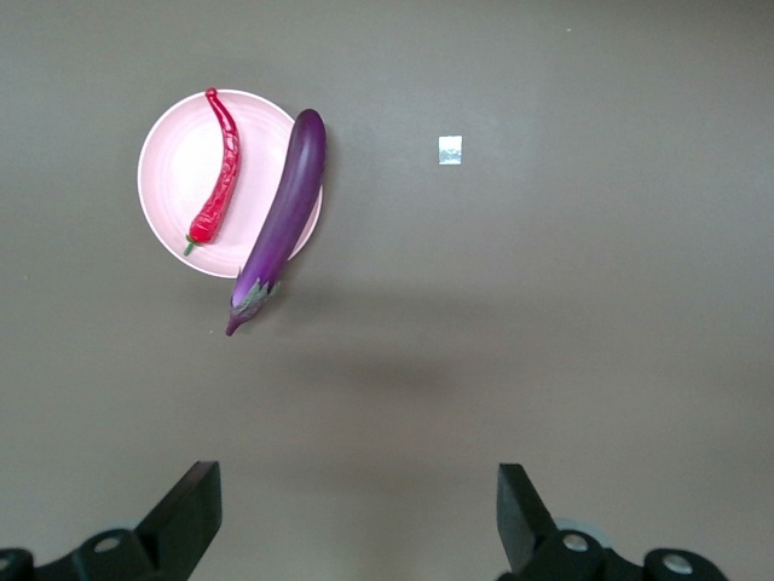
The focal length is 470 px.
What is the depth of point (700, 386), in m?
0.57
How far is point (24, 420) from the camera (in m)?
0.59
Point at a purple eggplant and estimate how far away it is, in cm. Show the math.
Pixel: (292, 208)
Endpoints: (246, 321), (321, 119)
Size in pixels = sqrt((321 - 246)^2 + (321 - 119)^2) = 215 px
Real size: about 22.7 cm
Distance from the camera = focal length * real size / size in pixels = 470 * 22.7 / 215 = 49.6 cm
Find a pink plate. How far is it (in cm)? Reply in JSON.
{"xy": [182, 156], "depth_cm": 51.9}
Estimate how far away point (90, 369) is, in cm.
57.4
